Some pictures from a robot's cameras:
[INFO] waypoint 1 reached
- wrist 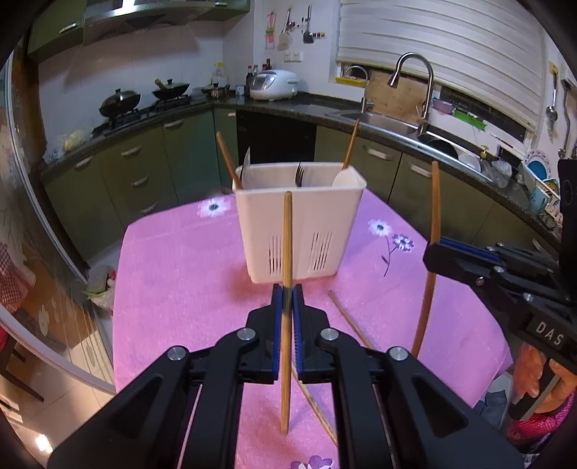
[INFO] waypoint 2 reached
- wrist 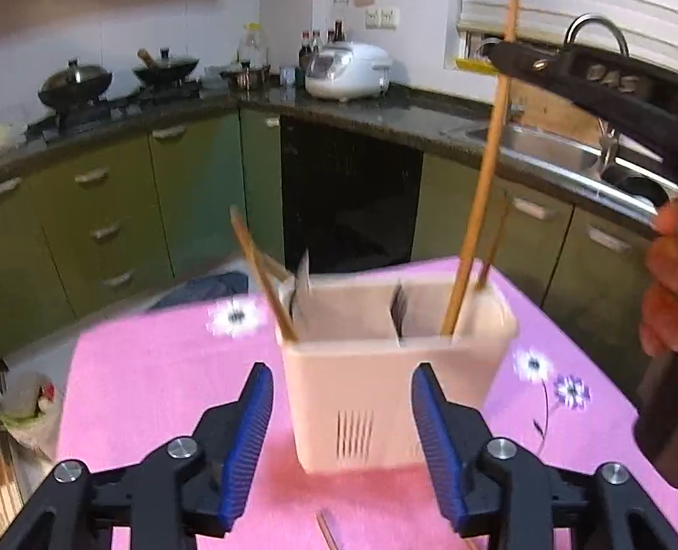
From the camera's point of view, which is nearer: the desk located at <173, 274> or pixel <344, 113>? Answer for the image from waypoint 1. The nearer one is the desk located at <173, 274>.
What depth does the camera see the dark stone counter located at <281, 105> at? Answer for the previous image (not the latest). Depth: 43.3 inches.
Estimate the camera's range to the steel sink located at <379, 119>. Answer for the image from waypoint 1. It's 39.1 inches away.
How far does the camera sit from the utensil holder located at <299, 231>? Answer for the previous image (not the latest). Its depth is about 10.1 inches.
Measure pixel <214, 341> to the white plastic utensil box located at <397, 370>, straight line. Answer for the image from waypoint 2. The distance is about 10.7 inches.
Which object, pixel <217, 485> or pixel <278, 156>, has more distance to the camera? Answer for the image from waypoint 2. Pixel <278, 156> is further.
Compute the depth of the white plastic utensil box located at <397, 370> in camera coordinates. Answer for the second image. Close to 8.6 inches.
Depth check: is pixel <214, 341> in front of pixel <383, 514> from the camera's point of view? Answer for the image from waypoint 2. No.
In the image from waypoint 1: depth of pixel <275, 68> Approximately 56.0 inches.
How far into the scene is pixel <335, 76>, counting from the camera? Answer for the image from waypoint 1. Roughly 48.6 inches.
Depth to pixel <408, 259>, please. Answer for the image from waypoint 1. 14.3 inches, roughly.
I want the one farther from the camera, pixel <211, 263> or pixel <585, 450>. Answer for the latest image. I'd go with pixel <211, 263>.
